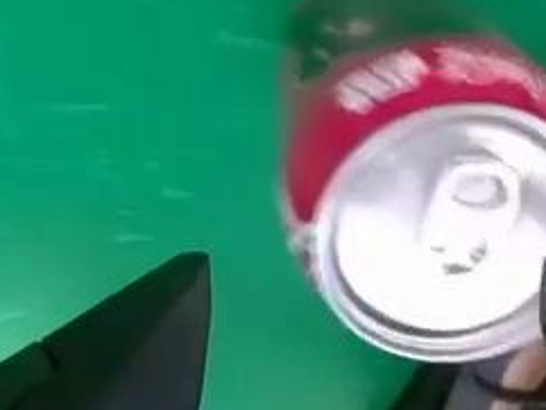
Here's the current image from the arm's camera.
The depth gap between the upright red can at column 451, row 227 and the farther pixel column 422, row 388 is 136 millimetres.
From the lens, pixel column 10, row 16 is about 207 millimetres away.
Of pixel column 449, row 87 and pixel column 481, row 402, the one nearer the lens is pixel column 449, row 87.
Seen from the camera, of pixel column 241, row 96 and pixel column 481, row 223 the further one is pixel column 241, row 96.
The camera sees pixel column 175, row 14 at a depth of 207 millimetres.
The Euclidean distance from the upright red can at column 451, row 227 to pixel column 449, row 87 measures 23 millimetres.
